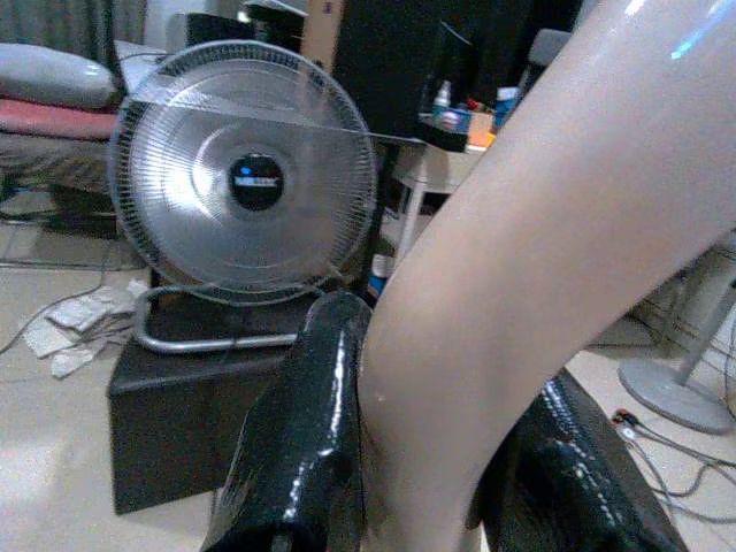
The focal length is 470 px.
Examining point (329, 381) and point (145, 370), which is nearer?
point (329, 381)

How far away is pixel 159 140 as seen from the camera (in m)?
0.750

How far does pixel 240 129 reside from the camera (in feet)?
2.564

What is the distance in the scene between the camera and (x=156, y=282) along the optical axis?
1055 millimetres

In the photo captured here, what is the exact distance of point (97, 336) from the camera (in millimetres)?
1193

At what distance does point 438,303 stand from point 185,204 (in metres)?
0.790

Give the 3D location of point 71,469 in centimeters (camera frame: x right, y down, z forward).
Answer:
(-57.1, 38.9, 90.7)

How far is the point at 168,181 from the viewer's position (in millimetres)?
763

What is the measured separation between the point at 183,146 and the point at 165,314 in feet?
1.082

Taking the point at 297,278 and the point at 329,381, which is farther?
the point at 297,278

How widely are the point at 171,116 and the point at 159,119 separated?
0.064ft

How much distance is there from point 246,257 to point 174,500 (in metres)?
0.495

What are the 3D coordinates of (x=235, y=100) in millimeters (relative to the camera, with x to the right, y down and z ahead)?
(-218, -282, 778)

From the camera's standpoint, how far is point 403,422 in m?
0.061

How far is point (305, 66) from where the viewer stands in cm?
80.4

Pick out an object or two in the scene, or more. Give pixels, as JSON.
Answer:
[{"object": "dustpan handle", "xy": [553, 229]}]

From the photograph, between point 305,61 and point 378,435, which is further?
point 305,61

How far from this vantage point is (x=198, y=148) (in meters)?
0.768
